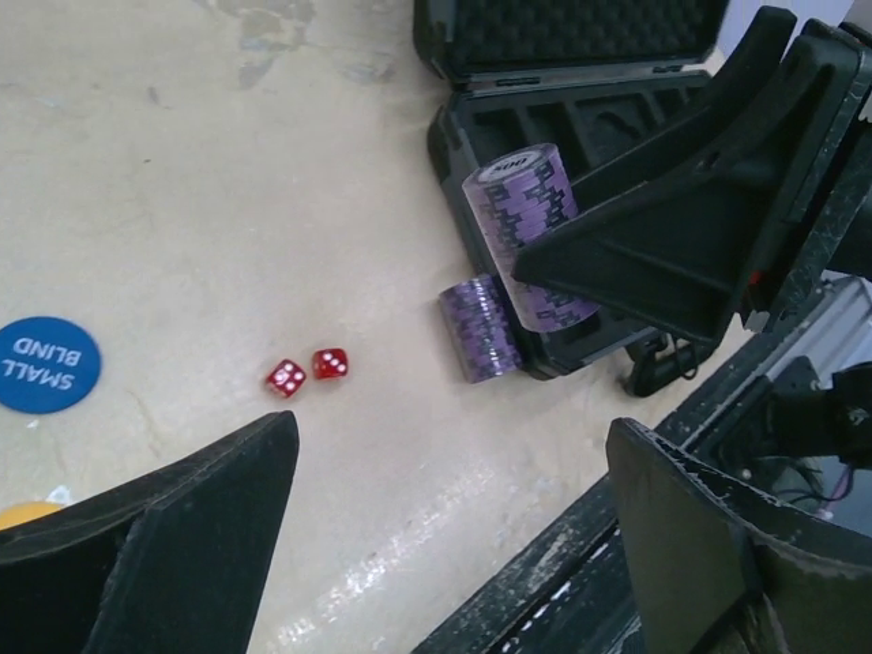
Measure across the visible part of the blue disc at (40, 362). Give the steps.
Physical span ≈ 4.9 cm
Endpoints: (40, 316), (40, 413)
Apparent span = 413 − 316 = 97 px
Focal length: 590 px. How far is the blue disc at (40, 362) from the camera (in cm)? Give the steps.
Depth = focal length × physical span ÷ apparent span = 590 × 4.9 ÷ 97 = 29.8 cm
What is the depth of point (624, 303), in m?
0.223
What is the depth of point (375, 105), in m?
0.430
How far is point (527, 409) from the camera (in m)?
0.444
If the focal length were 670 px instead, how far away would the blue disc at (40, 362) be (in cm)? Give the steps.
Depth = focal length × physical span ÷ apparent span = 670 × 4.9 ÷ 97 = 33.8 cm
